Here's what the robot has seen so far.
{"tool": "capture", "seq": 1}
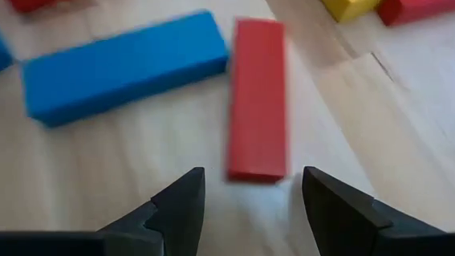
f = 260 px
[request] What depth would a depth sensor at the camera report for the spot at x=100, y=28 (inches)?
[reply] 5.6 inches
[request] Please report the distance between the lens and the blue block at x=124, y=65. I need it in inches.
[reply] 4.6 inches
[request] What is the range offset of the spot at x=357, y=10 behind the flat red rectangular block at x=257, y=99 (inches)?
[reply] 1.2 inches
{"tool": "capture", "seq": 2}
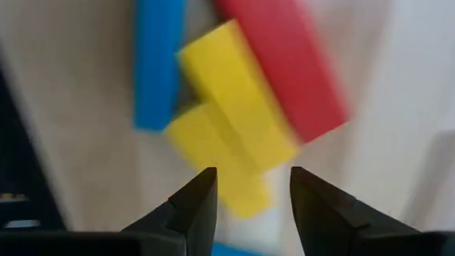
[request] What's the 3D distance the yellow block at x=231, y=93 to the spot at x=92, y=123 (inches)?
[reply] 3.0 inches
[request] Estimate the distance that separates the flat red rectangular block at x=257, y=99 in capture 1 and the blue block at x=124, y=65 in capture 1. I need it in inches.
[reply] 2.4 inches
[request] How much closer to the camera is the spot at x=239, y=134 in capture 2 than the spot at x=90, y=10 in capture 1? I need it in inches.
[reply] 1.0 inches
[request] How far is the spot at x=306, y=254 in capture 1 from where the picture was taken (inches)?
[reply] 4.1 inches
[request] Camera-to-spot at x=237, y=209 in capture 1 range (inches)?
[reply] 4.3 inches
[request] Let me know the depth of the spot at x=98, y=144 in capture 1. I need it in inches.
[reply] 4.7 inches
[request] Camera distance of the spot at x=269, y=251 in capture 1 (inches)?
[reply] 4.1 inches
